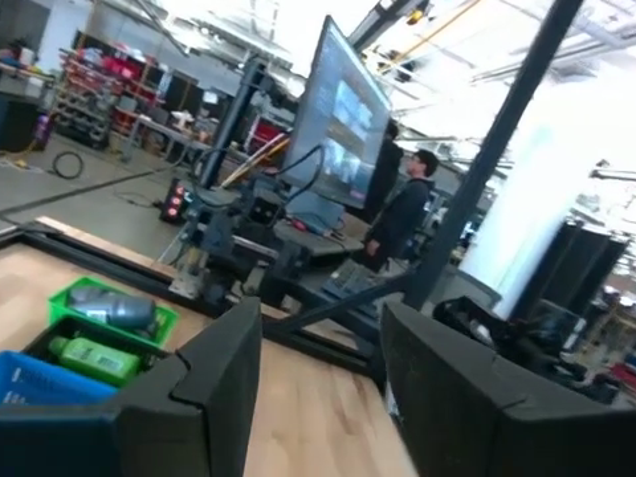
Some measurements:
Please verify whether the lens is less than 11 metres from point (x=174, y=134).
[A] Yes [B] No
A
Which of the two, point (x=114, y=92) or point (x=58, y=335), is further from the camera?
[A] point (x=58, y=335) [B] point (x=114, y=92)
B
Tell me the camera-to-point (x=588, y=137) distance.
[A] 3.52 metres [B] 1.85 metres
A
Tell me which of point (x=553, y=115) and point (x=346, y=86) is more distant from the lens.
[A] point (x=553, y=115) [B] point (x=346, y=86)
A
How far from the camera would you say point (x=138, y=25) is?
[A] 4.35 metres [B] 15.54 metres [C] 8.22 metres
A
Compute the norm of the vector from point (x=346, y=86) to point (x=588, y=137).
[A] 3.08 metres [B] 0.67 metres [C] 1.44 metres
A
